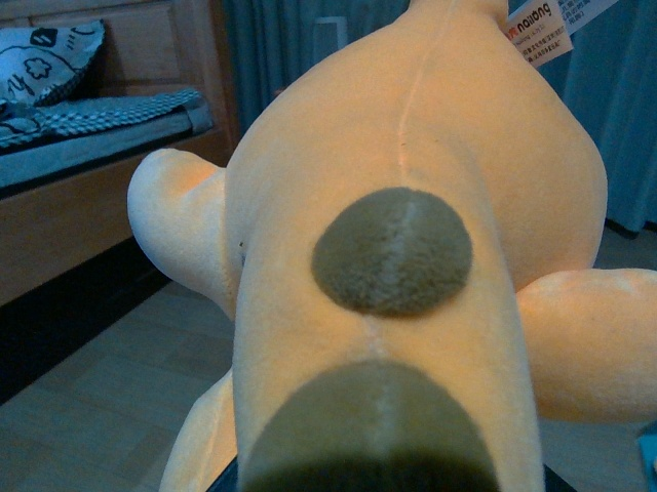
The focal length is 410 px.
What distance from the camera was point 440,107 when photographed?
9.1 centimetres

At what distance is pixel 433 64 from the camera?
102 mm

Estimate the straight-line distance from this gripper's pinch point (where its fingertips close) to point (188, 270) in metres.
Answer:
0.054

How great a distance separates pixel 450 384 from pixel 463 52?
0.089 m

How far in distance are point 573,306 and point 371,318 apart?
5.7 cm

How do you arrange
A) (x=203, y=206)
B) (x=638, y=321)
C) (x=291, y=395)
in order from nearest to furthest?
(x=291, y=395) → (x=638, y=321) → (x=203, y=206)

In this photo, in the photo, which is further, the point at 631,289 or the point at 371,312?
the point at 631,289

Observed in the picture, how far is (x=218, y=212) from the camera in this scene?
0.112 meters

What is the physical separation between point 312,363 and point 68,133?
101.3 cm

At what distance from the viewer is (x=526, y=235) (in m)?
0.095

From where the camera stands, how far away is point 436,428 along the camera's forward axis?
5.7 centimetres

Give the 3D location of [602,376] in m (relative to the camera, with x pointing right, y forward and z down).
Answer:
(0.060, 0.088, 0.028)

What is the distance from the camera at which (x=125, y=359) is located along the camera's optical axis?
998mm

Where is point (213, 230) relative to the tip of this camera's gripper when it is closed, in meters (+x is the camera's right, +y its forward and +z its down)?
(-0.039, 0.011, -0.028)

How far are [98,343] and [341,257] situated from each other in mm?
1188

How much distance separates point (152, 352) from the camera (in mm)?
1012

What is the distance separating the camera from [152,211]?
4.96 inches

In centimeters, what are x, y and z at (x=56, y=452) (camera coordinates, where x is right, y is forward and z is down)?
(-51.4, 76.6, 38.3)

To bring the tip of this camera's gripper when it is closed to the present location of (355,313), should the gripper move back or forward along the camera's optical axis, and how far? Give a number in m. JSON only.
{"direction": "back", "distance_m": 0.034}

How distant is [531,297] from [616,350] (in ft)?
0.065

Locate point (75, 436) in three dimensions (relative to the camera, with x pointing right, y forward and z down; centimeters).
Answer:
(-50.0, 79.9, 36.8)

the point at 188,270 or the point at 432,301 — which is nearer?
the point at 432,301

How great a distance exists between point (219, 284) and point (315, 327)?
54 mm

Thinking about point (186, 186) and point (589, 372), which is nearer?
point (589, 372)

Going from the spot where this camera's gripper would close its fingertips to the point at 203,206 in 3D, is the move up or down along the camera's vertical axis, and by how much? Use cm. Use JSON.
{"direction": "up", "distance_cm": 3.5}

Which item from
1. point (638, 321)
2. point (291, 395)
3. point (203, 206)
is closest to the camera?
point (291, 395)

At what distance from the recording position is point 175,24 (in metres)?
0.973
